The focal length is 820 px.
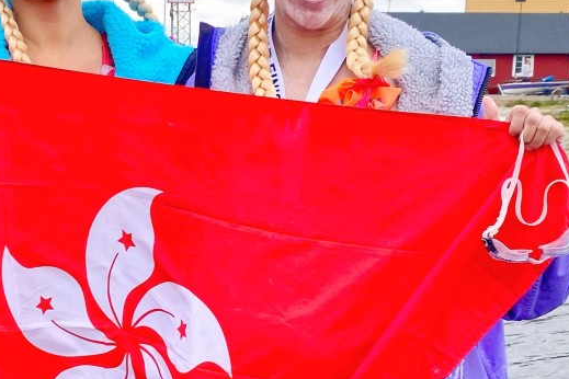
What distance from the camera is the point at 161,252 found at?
229cm

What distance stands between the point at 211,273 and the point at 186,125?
41 cm

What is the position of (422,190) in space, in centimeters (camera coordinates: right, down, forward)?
(36, 0, 222)

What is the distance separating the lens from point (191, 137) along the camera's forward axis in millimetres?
2284

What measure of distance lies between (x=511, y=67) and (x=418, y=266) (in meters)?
45.7

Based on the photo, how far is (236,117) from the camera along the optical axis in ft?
7.39

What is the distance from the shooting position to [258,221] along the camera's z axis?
2237mm

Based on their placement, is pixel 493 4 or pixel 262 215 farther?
pixel 493 4

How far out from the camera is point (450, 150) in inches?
86.9

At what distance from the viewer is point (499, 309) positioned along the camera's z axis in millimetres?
2170

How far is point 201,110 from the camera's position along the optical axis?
2274mm

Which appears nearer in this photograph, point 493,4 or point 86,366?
point 86,366

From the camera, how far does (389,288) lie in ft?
7.24

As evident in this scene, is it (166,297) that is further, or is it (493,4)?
(493,4)

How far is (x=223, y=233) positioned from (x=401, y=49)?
739 millimetres

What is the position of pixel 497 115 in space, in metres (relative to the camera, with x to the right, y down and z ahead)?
(0.61, -0.22, 2.43)

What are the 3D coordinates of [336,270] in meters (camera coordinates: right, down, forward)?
(0.13, 0.21, 2.21)

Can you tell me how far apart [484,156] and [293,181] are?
19.6 inches

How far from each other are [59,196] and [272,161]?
62cm

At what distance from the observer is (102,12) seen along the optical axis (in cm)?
292

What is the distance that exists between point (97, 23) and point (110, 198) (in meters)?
0.91
